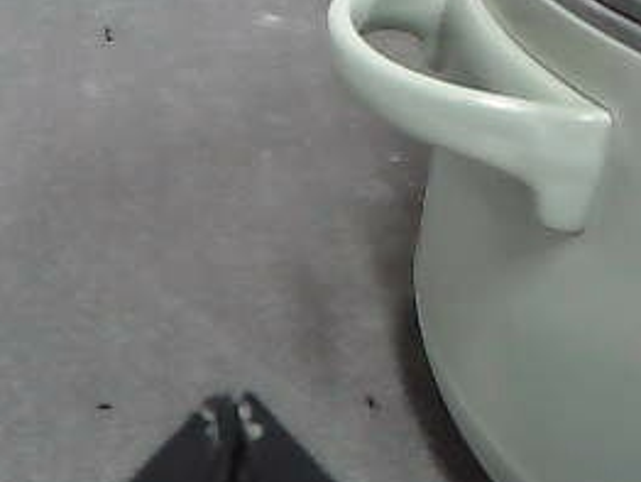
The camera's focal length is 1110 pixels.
For the point at (133, 414) and the point at (532, 206), which is farther from the camera?
The point at (133, 414)
Compute the depth of the point at (497, 25) in camera coordinates. Use cm.
~22.5 centimeters
Say how much deeper the point at (62, 79) sits than the point at (397, 94). Use cm.
~25.2 centimeters
Where along the depth axis is the point at (184, 392), counting from the camera in cm?
~30.7 centimeters
Depth of the point at (189, 385) from the viewer in cm?
~31.0 centimeters
